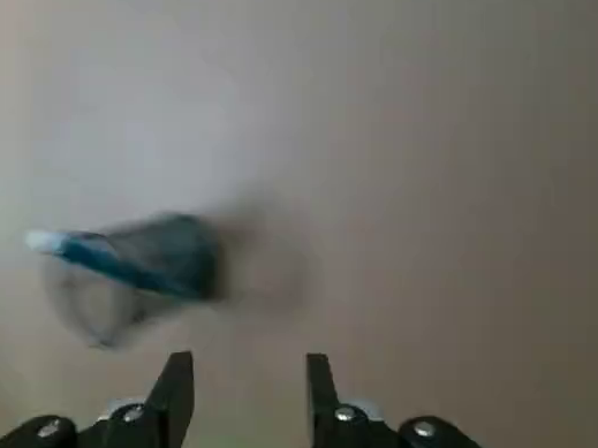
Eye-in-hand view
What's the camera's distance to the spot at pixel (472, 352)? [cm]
28.0 centimetres.
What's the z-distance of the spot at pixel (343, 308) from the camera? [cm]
32.1 centimetres.
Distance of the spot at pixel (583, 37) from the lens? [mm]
220 millimetres.
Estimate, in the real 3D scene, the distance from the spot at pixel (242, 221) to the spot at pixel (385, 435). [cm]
25.7 centimetres.
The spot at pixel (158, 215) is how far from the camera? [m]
0.402 metres.
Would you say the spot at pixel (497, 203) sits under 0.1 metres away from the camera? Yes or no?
No.
